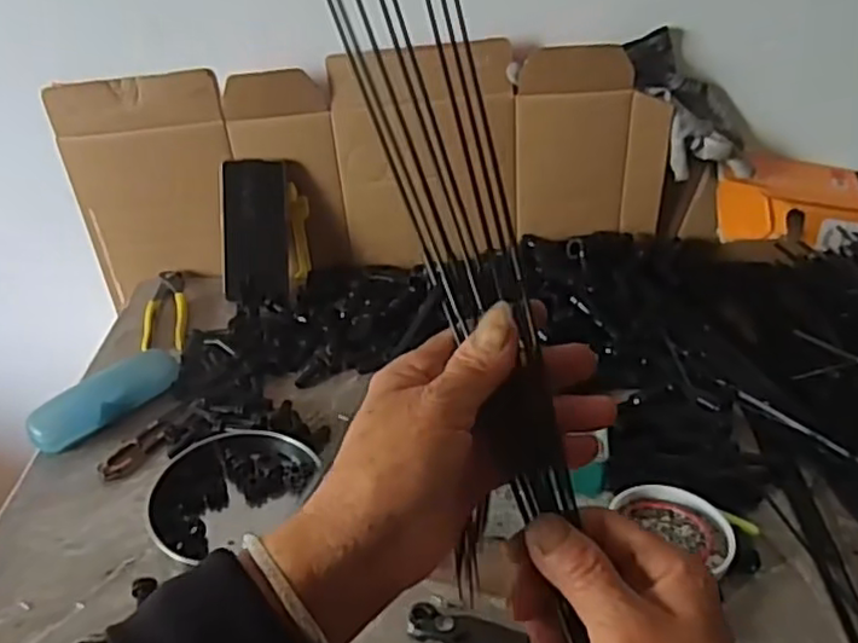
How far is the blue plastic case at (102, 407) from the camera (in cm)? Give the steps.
Endpoints: (31, 441), (176, 356)
Actual span ≈ 15.9 cm
Apparent span = √((176 - 31)² + (441 - 356)²) = 168 px
Focal length ≈ 750 px
Distance = focal length · actual span / apparent span = 750 · 15.9 / 168 = 71.0 cm
